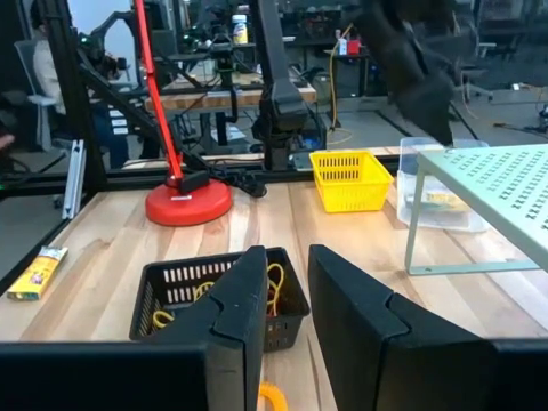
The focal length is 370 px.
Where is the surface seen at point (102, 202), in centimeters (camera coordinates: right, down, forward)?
(-31.7, -0.5, 67.2)

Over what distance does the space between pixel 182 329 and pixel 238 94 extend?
5.219ft

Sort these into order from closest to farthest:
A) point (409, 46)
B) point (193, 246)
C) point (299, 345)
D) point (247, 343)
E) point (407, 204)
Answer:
point (247, 343)
point (299, 345)
point (409, 46)
point (193, 246)
point (407, 204)

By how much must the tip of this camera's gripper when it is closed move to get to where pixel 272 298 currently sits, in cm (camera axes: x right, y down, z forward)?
(-0.8, 8.1, 28.7)

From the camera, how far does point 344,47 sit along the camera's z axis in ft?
11.498

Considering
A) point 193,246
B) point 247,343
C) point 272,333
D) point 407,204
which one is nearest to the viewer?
point 247,343

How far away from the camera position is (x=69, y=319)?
1.307 ft

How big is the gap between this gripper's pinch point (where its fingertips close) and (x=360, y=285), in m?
0.032

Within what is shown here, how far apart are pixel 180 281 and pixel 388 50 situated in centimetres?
36.7

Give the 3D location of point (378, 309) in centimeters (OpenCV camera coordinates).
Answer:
(1.9, 1.9, 7.0)

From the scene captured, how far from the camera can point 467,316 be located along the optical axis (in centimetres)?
39.2

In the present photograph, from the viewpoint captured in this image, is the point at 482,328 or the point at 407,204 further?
the point at 407,204

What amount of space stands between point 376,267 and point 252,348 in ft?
1.394

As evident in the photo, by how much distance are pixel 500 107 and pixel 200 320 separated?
186.34 inches

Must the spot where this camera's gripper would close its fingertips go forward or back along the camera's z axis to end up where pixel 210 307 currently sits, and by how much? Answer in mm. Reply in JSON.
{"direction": "back", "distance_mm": 41}

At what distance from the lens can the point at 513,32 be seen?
12.651ft

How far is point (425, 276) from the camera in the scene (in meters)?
0.454

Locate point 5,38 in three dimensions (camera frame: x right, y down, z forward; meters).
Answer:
(-2.318, -1.442, 3.073)

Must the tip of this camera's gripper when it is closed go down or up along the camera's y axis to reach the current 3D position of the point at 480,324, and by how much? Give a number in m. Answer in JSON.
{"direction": "down", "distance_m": 0.102}

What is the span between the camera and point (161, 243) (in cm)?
53.7

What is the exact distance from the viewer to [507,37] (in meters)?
3.878

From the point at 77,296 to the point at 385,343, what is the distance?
45.9 centimetres

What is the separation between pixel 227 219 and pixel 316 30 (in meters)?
3.735

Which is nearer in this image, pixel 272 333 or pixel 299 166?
pixel 272 333

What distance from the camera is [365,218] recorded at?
1.929ft

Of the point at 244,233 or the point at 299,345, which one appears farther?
the point at 244,233

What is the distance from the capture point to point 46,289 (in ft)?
1.461
